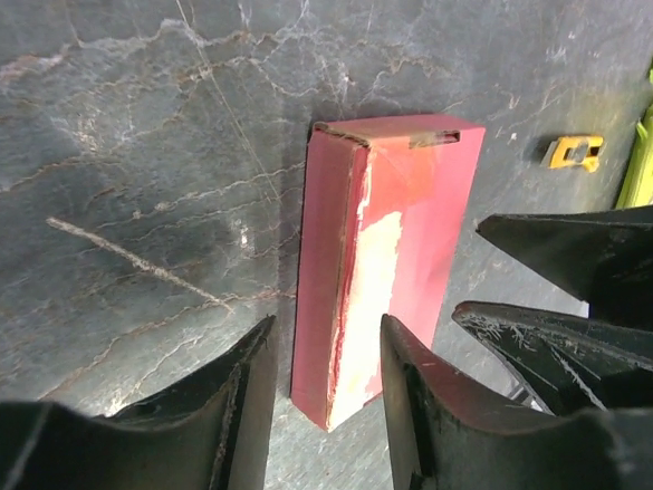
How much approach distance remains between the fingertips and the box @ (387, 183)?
3.6 cm
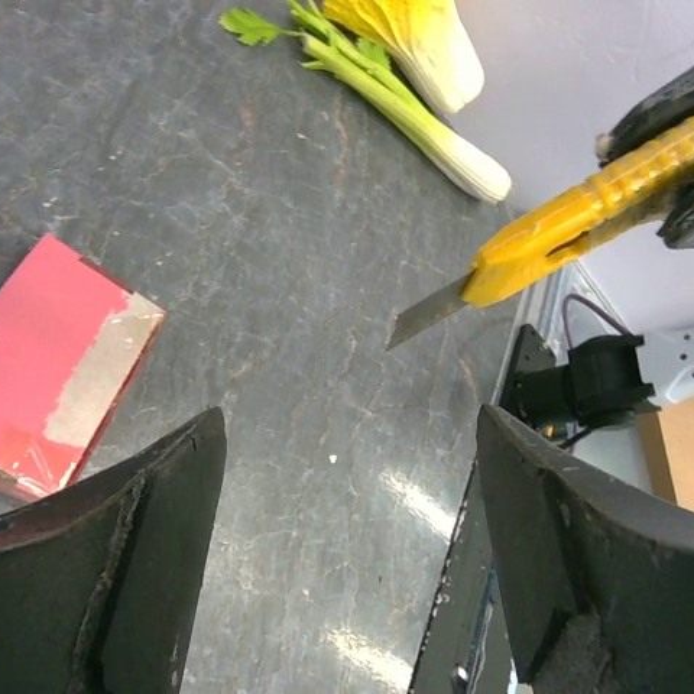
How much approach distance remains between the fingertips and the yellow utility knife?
0.6 cm
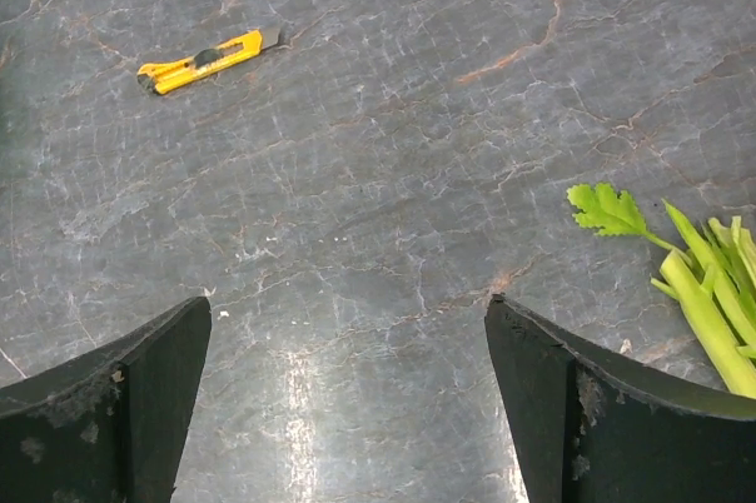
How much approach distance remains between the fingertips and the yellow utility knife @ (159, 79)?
33.8 cm
